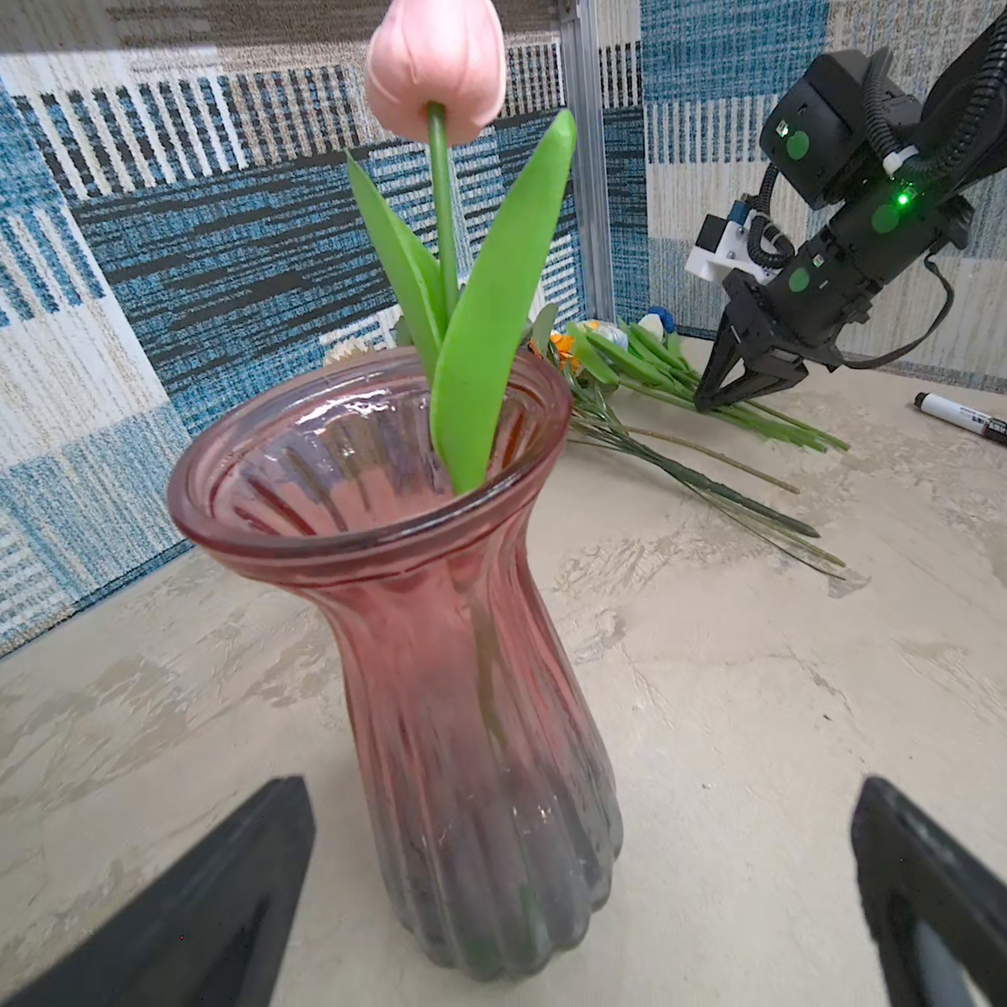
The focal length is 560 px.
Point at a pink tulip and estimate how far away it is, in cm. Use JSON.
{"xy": [435, 54], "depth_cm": 14.1}
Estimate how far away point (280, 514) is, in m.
0.153
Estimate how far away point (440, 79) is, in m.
0.145
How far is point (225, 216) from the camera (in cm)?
47.1
